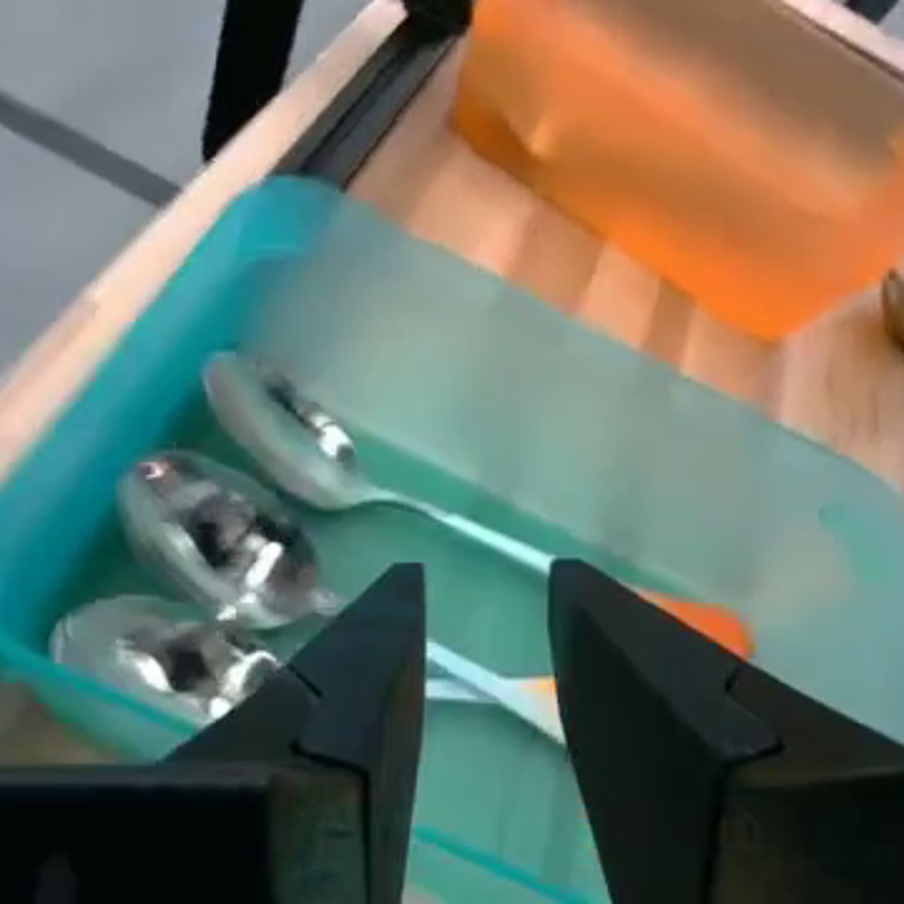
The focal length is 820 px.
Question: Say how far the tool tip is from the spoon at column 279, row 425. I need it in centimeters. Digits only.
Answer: 11.1

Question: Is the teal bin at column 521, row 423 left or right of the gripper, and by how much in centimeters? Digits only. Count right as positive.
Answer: +1.7

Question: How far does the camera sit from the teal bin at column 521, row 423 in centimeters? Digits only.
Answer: 22.8

